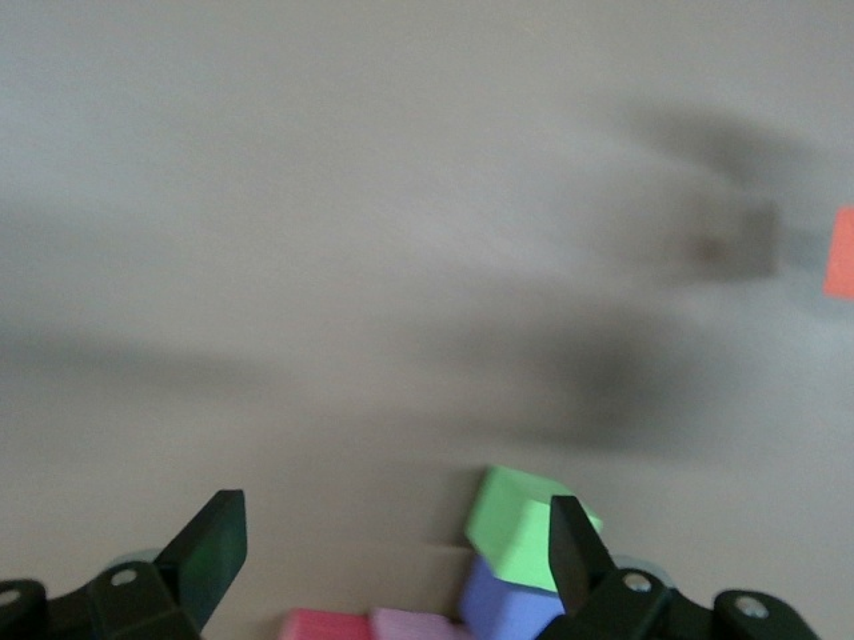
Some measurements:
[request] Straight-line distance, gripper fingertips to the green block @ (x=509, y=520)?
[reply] I'd put it at 218mm.
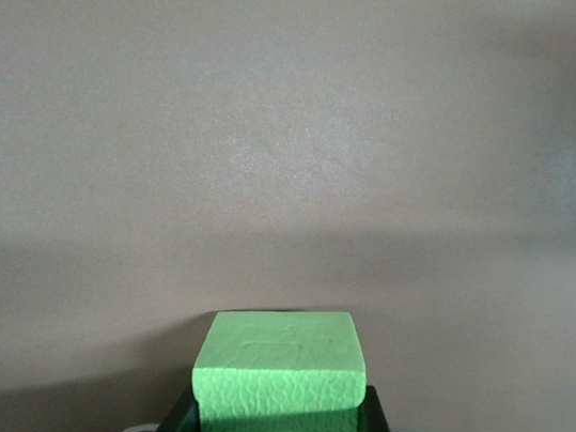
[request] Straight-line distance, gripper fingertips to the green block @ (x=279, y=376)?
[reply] I'd put it at 36mm.
